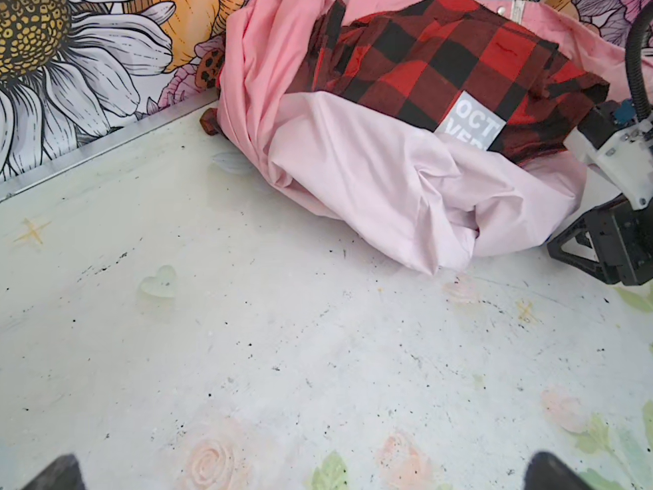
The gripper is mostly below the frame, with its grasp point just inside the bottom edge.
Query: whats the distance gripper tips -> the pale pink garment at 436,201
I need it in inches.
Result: 13.1 in
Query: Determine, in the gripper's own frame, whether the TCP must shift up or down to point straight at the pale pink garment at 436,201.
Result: down
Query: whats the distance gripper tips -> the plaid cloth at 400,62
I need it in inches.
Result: 16.7 in
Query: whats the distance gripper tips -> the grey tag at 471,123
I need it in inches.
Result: 15.7 in
